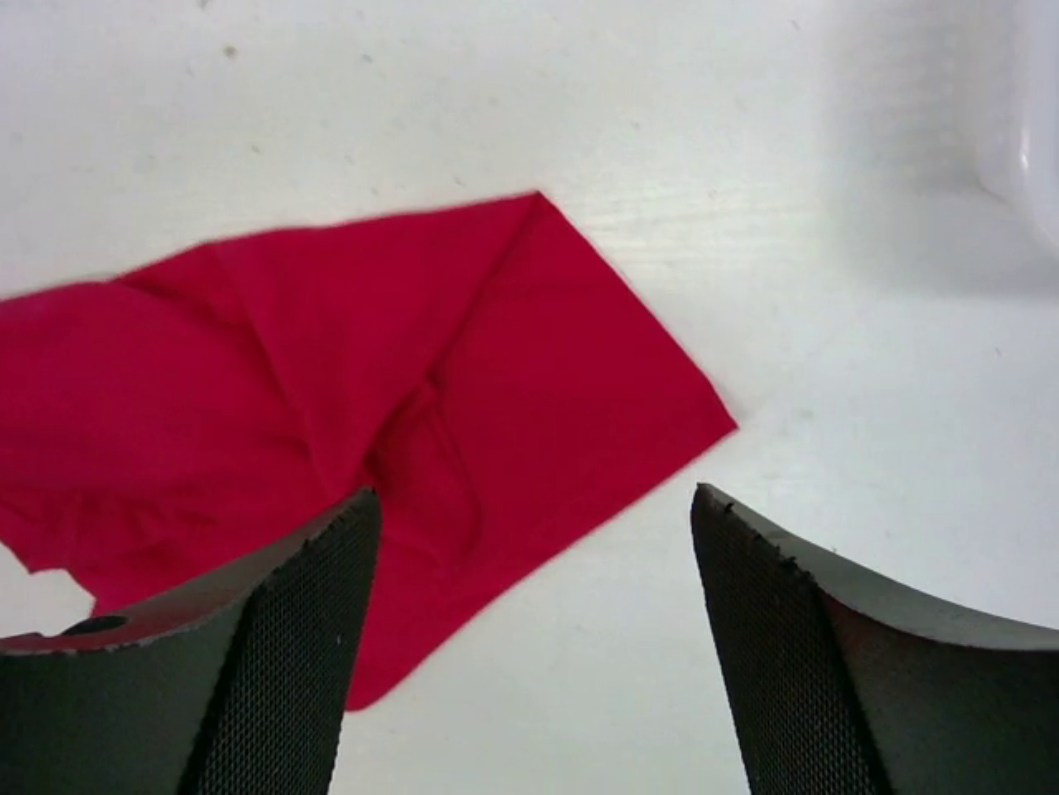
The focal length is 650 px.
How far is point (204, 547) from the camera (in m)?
0.37
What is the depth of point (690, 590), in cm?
35.0
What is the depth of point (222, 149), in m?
0.33
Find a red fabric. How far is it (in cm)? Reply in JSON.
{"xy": [457, 360], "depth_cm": 33.7}
